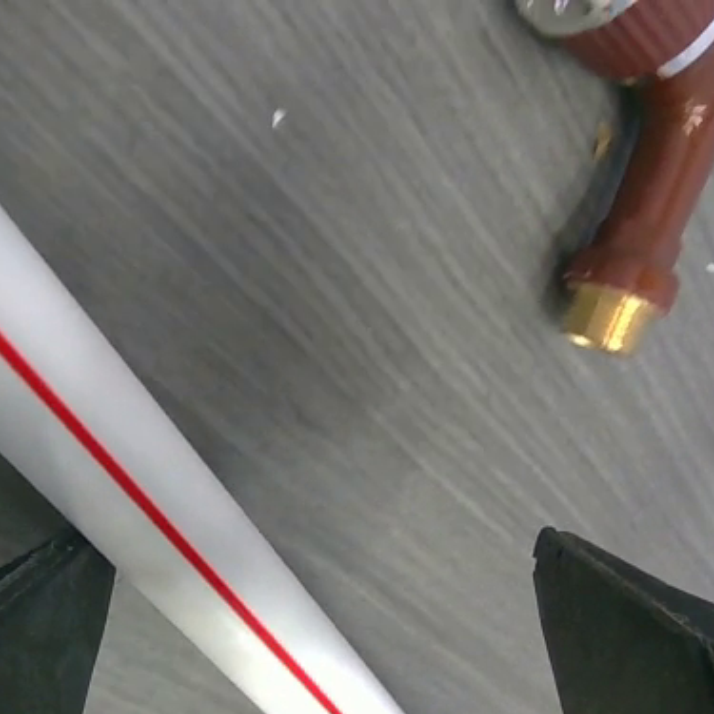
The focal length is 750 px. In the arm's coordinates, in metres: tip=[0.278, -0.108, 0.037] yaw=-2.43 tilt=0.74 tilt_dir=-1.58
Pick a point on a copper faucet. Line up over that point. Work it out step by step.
Copper faucet: pixel (692, 52)
Spot straight below the gripper: (259, 507)
Error right in the image ≈ 0.089 m
Error up in the image ≈ 0.097 m
Image right, in the arm's axes = (cos(yaw), sin(yaw)) = (cos(-2.43), sin(-2.43)) = (-0.757, -0.653)
Image up, in the arm's axes = (-sin(yaw), cos(yaw)) = (0.653, -0.757)
Move = error right · image right + error up · image up = 0.089 · (-0.757, -0.653) + 0.097 · (0.653, -0.757) = (-0.004, -0.132) m
New position = tip + move = (0.278, -0.108) + (-0.004, -0.132) = (0.274, -0.240) m
Distance to move = √((-0.004)² + (-0.132)²) = 0.132 m
Already lined up (within 0.02 m)? 0.132 ≥ 0.02, so no
